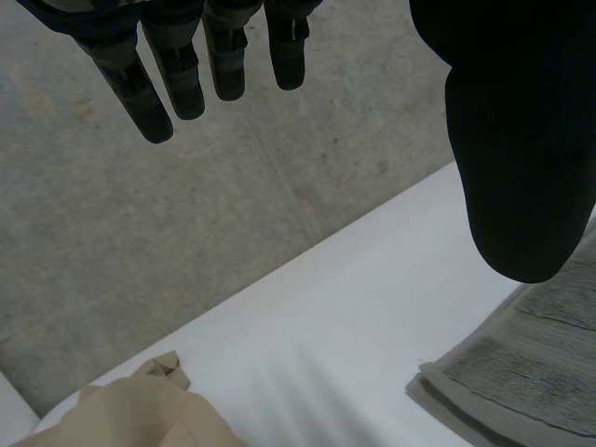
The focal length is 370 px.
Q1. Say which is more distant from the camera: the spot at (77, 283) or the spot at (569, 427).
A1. the spot at (77, 283)

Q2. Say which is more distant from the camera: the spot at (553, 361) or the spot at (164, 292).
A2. the spot at (164, 292)

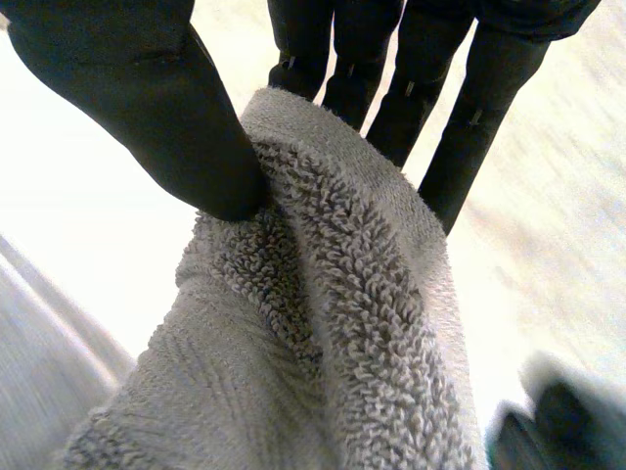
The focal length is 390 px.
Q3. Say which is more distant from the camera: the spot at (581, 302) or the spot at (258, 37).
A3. the spot at (258, 37)

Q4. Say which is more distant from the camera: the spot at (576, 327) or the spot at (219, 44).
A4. the spot at (219, 44)

